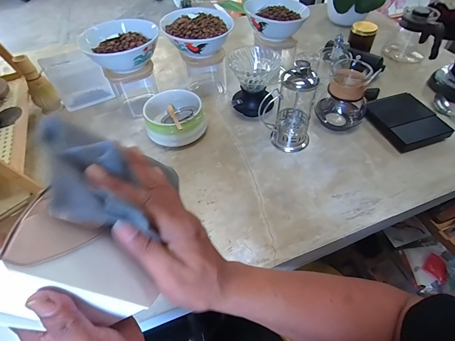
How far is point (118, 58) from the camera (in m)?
0.540
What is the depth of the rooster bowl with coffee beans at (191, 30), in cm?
62.4
